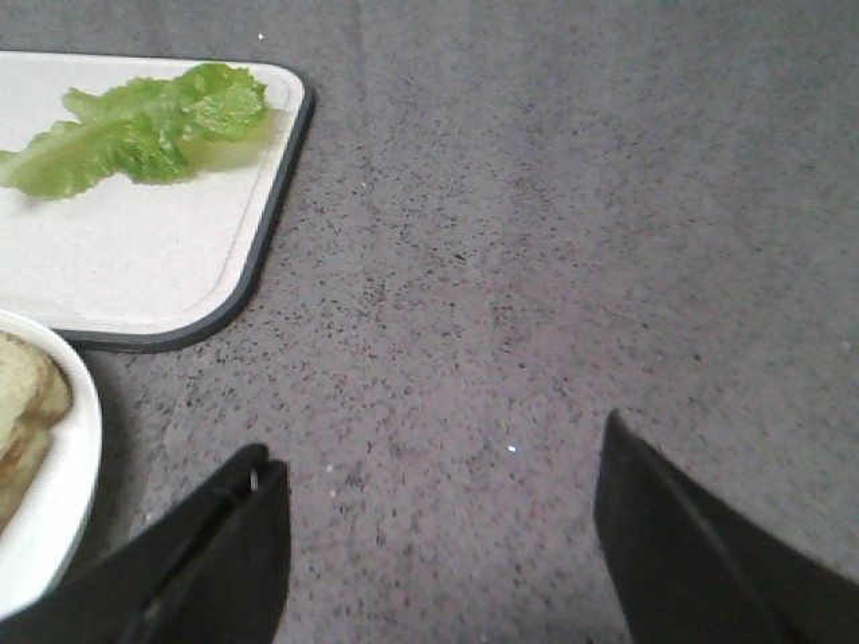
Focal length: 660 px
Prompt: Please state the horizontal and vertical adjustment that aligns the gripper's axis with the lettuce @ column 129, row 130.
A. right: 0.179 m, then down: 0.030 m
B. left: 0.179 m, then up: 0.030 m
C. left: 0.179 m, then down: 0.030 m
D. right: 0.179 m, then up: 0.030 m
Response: B.

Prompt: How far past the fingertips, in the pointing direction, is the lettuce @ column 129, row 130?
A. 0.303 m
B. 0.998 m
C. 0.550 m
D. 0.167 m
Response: A.

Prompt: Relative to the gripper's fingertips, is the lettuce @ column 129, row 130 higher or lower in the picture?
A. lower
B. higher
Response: B.

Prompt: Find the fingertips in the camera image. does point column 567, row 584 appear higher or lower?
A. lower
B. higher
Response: A.

